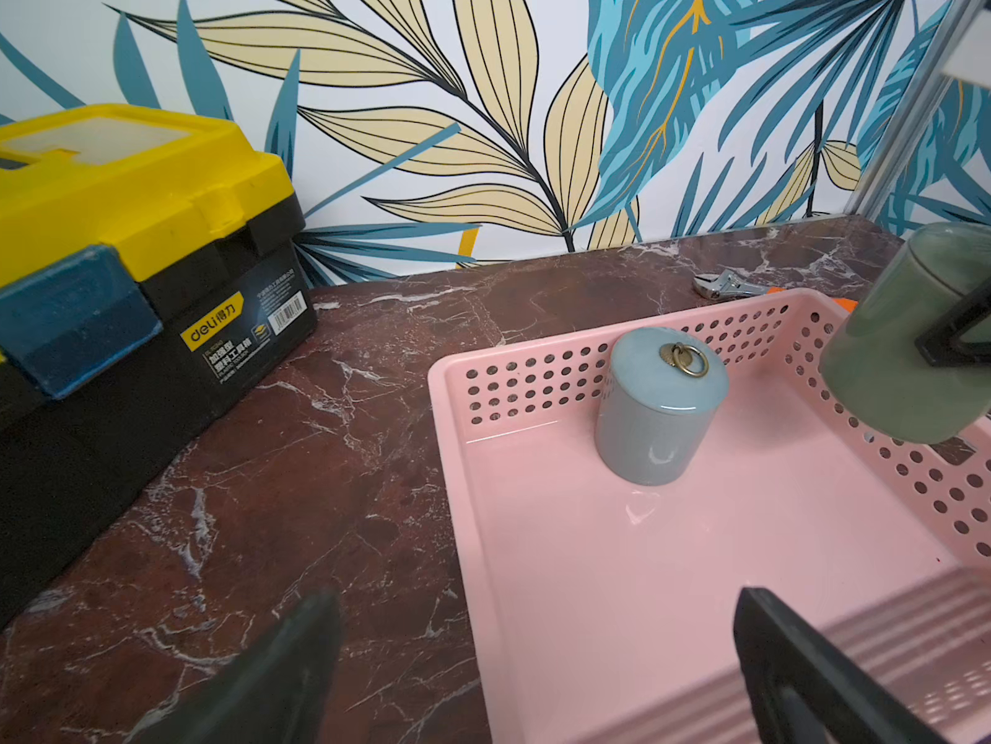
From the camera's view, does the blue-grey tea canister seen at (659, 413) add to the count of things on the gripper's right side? Yes.
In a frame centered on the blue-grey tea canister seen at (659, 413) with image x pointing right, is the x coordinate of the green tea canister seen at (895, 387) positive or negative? Positive.
